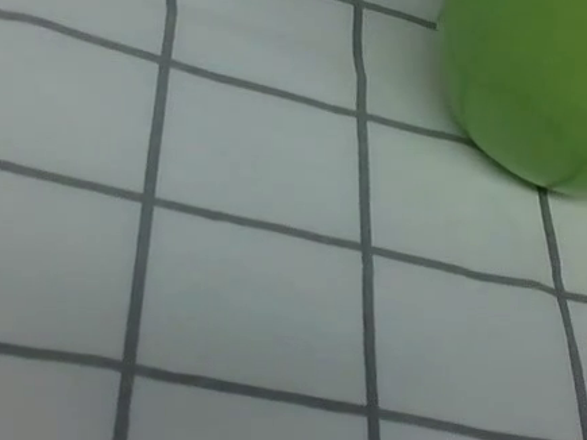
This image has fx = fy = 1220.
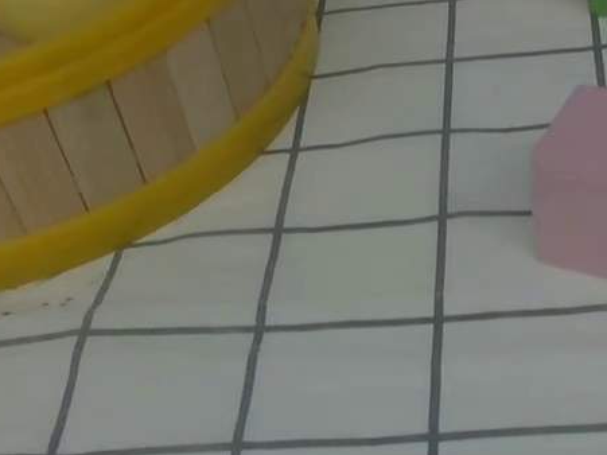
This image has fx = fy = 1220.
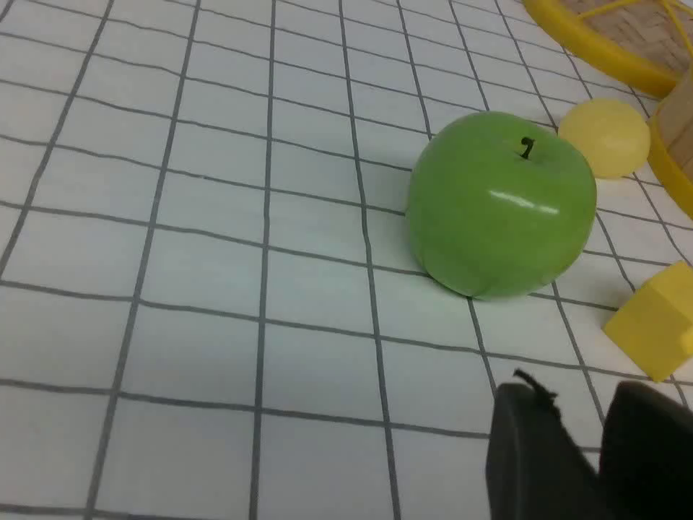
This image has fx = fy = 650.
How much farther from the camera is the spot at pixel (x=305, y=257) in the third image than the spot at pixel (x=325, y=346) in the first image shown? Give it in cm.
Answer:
4.1
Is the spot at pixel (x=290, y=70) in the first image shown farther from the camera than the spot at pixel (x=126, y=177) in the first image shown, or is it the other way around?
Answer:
spot at pixel (x=290, y=70) in the first image shown
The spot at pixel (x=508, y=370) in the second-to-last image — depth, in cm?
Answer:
29.1
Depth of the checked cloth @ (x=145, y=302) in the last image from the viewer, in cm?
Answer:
23.3
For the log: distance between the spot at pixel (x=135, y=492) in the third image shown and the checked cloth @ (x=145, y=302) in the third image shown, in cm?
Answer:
7.1
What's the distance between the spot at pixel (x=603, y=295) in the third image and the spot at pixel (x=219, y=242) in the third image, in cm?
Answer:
18.8
